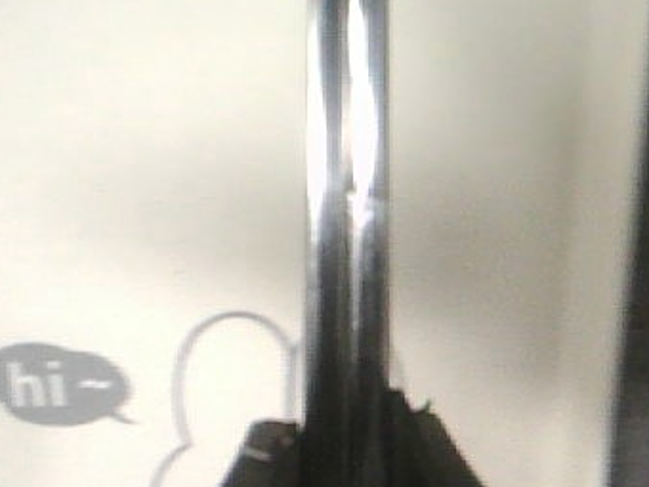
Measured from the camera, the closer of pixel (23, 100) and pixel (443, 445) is pixel (443, 445).
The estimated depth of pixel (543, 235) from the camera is 18.4 centimetres.
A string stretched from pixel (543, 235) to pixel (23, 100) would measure 10.7 centimetres.
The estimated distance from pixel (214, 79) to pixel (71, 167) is 3.5 centimetres.
